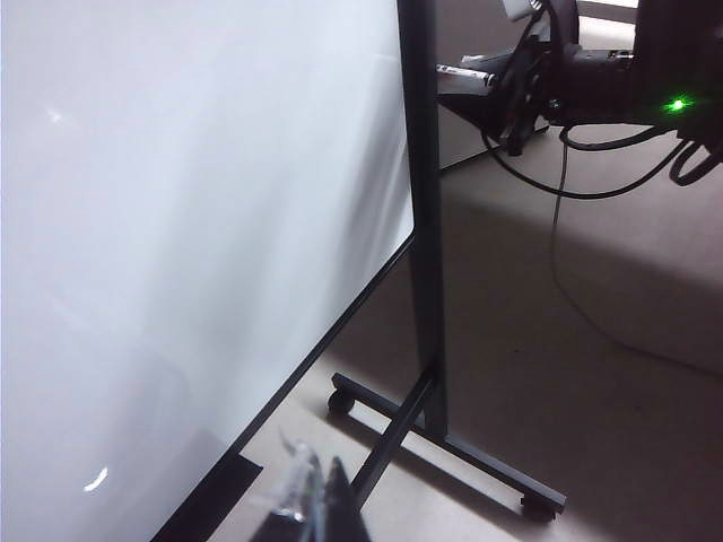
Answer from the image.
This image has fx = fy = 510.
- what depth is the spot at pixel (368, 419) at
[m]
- 1.208 m, roughly.
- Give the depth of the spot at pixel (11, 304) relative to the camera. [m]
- Around 0.250 m.
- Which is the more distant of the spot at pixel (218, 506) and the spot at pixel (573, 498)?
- The spot at pixel (573, 498).
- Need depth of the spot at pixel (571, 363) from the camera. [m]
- About 1.245 m.
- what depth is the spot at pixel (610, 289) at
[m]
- Roughly 1.383 m from the viewpoint.
